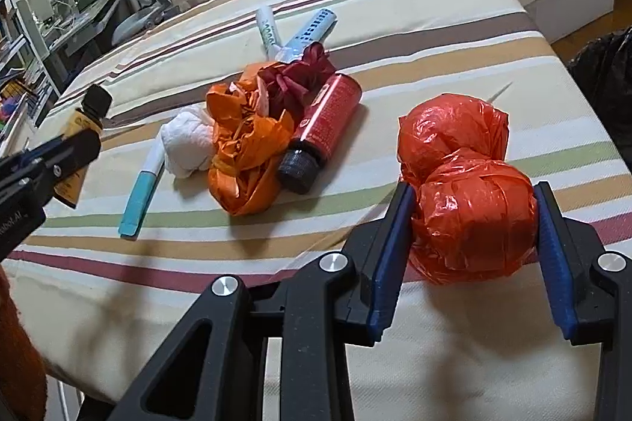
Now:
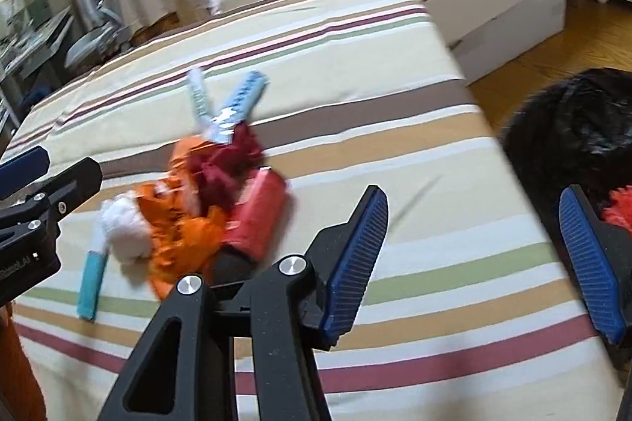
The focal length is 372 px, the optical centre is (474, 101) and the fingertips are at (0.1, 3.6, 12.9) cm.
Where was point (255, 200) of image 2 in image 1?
[329, 101]
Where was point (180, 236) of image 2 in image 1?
[250, 129]
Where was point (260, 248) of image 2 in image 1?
[329, 148]
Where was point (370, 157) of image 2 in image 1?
[443, 71]
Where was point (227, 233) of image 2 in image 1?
[297, 131]
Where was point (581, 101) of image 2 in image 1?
out of view
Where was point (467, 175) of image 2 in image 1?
[537, 83]
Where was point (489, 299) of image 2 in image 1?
[560, 189]
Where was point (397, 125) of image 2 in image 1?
[468, 46]
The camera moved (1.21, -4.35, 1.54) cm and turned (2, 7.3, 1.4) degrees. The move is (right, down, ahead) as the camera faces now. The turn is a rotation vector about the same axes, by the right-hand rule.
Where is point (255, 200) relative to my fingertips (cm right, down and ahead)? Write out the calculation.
Match in image 1: (329, 101)
Lens distortion: too large to triangulate
Depth ~ 16.6 cm
Right of the camera ~ -11.5 cm
Down from the camera ~ 5.3 cm
Offset = (right, down, depth) - fingertips = (-11.5, 5.3, 16.6) - (0.1, 3.6, 12.9) = (-11.6, 1.7, 3.7) cm
Between the fingers? no
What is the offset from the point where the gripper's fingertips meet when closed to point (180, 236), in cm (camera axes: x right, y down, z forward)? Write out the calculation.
Match in image 1: (250, 129)
Lens distortion: too large to triangulate
Depth ~ 12.8 cm
Right of the camera ~ -14.2 cm
Down from the camera ~ 6.5 cm
Offset = (right, down, depth) - fingertips = (-14.2, 6.5, 12.8) - (0.1, 3.6, 12.9) = (-14.3, 2.9, -0.1) cm
Between the fingers? no
